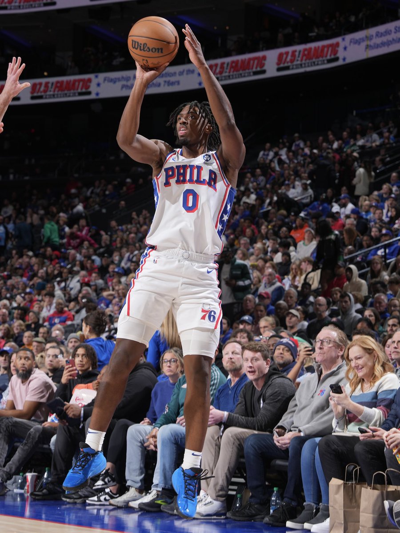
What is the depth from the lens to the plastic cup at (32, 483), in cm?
748.4
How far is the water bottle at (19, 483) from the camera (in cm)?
756.6
